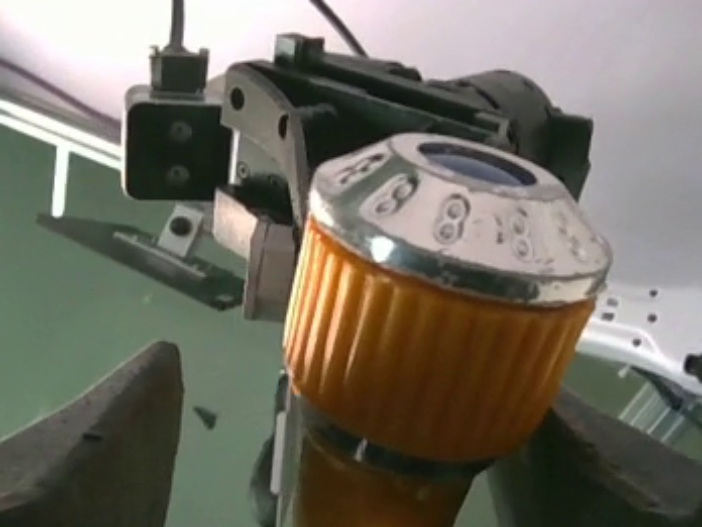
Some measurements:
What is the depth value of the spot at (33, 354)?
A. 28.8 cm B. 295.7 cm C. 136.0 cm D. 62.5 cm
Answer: C. 136.0 cm
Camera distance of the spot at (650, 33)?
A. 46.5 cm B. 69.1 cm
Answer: B. 69.1 cm
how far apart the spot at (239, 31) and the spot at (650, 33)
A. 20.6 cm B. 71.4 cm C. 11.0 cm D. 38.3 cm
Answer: D. 38.3 cm
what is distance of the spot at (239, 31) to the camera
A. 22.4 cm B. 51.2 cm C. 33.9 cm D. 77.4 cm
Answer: D. 77.4 cm
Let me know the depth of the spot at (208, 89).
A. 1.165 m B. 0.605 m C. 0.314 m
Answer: C. 0.314 m
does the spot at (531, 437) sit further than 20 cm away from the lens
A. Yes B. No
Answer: B. No
